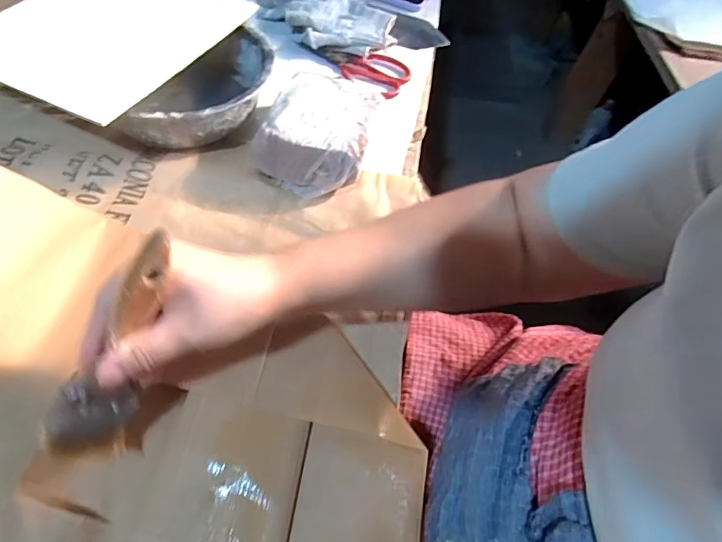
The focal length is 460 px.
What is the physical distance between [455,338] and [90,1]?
2.095 ft

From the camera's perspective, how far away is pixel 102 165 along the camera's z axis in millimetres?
461

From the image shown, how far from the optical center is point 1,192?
38.0cm

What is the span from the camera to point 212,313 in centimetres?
25.4

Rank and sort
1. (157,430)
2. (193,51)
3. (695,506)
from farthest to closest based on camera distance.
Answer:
(193,51) → (157,430) → (695,506)

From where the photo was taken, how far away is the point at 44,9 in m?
0.51

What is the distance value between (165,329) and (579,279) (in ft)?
0.90

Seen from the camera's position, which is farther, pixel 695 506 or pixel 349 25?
pixel 349 25

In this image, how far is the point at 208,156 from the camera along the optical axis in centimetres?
50.4

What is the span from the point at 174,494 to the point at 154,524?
2.0 centimetres

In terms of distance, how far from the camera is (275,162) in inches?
18.64

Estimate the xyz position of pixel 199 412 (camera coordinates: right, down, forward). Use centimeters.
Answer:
(-12.1, 10.4, 33.6)

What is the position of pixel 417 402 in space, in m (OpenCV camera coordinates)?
(0.052, 0.129, 0.481)

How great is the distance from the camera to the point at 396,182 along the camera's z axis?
534mm

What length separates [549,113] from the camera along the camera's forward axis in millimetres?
1617

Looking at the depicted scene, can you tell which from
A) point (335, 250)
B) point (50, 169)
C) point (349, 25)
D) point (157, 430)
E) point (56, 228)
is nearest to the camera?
point (335, 250)

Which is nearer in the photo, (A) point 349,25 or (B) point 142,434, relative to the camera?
(B) point 142,434

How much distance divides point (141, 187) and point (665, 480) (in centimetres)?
47.3

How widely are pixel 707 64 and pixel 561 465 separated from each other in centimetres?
121.1

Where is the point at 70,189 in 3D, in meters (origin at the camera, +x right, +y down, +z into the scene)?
(-0.310, -0.087, 0.447)

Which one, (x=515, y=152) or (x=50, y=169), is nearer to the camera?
(x=50, y=169)

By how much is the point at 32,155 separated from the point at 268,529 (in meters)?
0.44

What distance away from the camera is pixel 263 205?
18.75 inches
